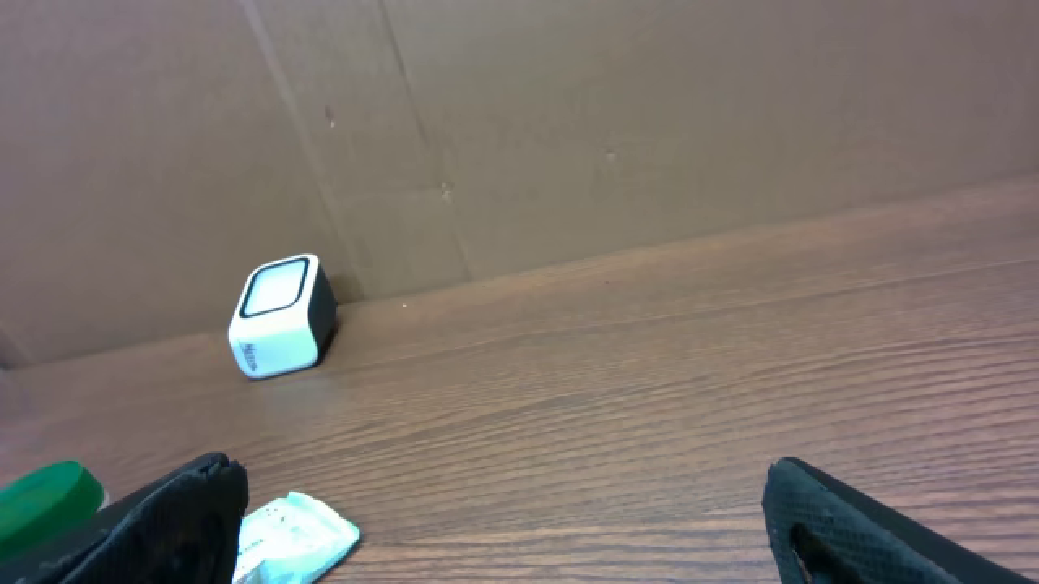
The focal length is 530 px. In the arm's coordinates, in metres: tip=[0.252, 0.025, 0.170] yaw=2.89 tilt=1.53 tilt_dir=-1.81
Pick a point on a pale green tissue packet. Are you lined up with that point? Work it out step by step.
Pale green tissue packet: pixel (297, 537)
Spot straight below the gripper: below the image
Gap right in the image ≈ -0.180 m
Gap up in the image ≈ 0.146 m
Image right, in the arm's axes = (cos(yaw), sin(yaw)) = (cos(2.89), sin(2.89)) = (-0.969, 0.249)
Image up, in the arm's axes = (-sin(yaw), cos(yaw)) = (-0.249, -0.969)
Move = gap right · image right + gap up · image up = -0.180 · (-0.969, 0.249) + 0.146 · (-0.249, -0.969) = (0.138, -0.186) m
New position = tip + move = (0.252, 0.025) + (0.138, -0.186) = (0.390, -0.161) m
Distance to move = √(0.138² + (-0.186)²) = 0.232 m
Lined up (within 0.02 m)? 0.232 ≥ 0.02, so no
